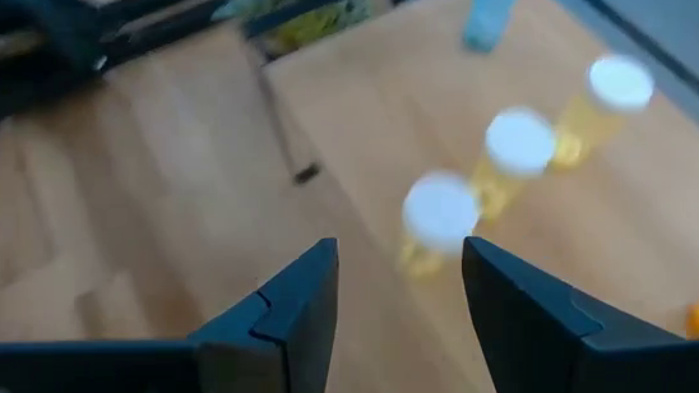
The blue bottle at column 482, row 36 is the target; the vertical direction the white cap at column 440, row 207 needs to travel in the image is up.
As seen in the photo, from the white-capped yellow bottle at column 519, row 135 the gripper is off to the left.
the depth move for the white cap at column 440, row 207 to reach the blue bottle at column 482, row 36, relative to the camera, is farther
